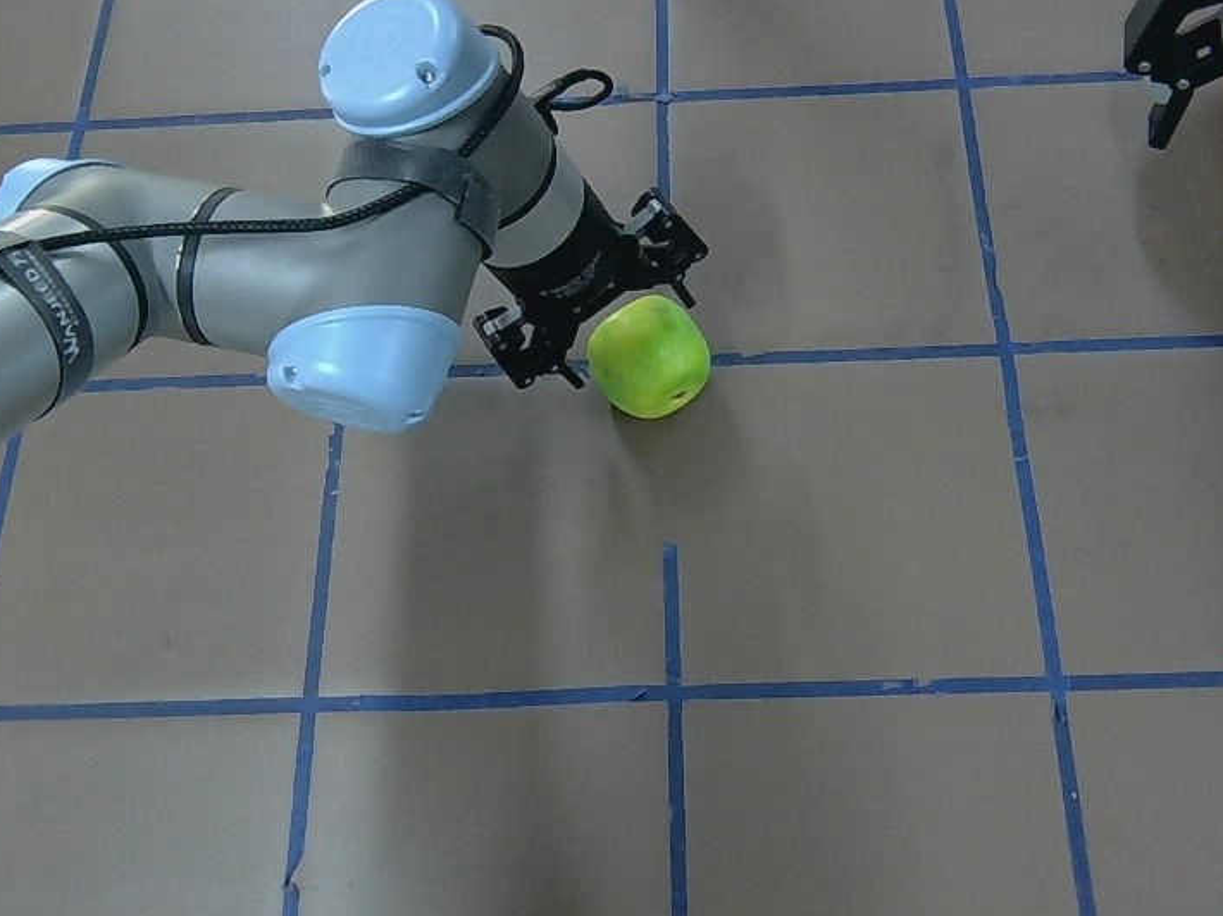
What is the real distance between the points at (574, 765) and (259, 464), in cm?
31.6
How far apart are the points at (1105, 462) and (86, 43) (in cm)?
89.8
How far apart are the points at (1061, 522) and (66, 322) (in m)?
0.63
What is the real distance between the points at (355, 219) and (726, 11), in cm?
58.0
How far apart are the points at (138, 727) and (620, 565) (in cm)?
33.6
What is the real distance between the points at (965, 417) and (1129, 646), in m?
0.18
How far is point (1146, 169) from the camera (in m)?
0.93
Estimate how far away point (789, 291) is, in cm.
90.3
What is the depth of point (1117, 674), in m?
0.78
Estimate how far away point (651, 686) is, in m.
0.79
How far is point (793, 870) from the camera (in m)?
0.74
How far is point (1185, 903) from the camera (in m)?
0.72
